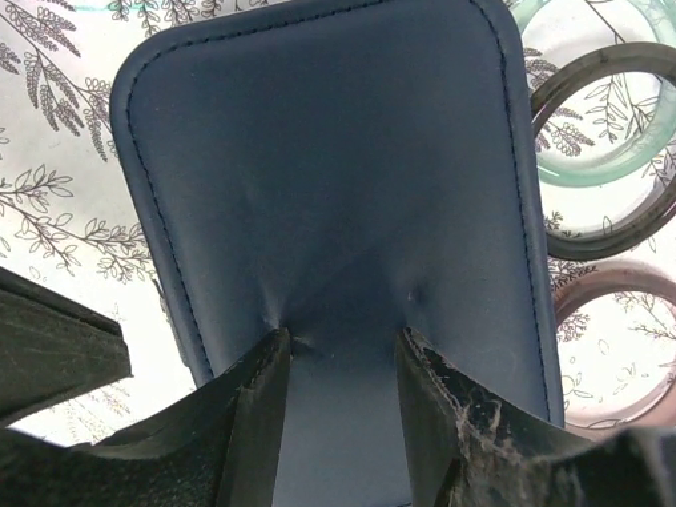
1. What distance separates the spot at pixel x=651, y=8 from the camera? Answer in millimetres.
The depth is 181 millimetres.
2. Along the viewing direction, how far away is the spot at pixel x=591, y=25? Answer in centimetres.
I'd estimate 18 centimetres.
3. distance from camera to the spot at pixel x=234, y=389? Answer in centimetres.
Depth: 10 centimetres.
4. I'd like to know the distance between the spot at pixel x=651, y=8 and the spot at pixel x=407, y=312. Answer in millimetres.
My estimate is 139 millimetres.
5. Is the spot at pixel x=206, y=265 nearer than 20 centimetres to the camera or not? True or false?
true
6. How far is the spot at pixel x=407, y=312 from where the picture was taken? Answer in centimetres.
It's roughly 15 centimetres from the lens.
